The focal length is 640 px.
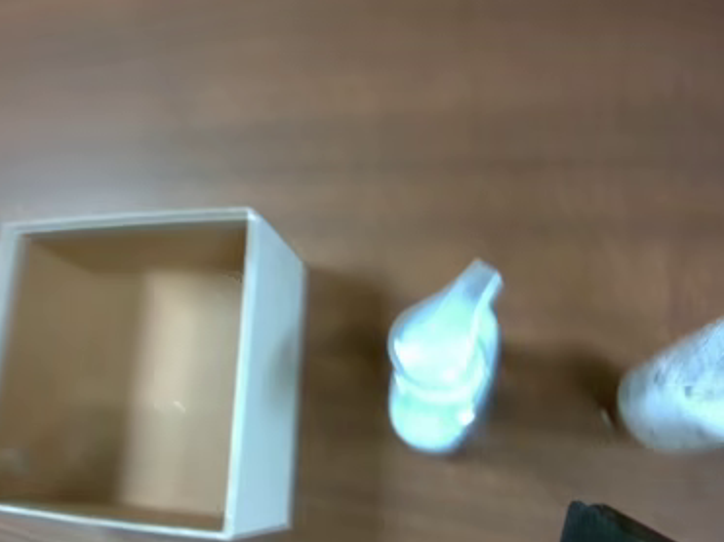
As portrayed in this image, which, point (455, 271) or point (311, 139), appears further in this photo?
point (311, 139)

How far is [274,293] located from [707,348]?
0.758ft

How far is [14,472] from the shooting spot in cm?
38.9

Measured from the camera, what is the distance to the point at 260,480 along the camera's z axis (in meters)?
0.369

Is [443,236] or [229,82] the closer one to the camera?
[443,236]

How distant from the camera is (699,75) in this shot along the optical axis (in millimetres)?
453

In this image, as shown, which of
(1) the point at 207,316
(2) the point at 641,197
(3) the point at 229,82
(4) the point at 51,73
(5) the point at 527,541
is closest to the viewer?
(5) the point at 527,541

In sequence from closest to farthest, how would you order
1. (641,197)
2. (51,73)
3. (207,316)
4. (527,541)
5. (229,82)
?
(527,541), (641,197), (207,316), (229,82), (51,73)

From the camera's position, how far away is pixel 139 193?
518 millimetres

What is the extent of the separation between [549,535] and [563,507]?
1.8 cm

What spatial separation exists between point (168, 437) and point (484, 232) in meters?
0.268

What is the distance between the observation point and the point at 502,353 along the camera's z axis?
42.1cm

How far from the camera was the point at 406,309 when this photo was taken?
17.44 inches

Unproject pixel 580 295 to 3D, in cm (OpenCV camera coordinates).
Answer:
(13.6, 1.6, 42.3)

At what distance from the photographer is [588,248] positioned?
0.432 metres

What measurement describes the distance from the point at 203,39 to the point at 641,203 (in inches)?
14.74

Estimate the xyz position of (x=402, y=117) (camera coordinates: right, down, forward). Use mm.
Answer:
(29, -114, 488)

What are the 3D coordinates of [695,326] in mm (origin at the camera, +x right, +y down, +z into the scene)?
(196, 34, 405)

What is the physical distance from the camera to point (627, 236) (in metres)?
0.429

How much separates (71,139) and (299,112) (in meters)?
0.219

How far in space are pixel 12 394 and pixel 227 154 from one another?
0.808 feet

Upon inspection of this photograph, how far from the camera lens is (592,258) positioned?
429 millimetres

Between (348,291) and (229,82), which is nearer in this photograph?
(348,291)
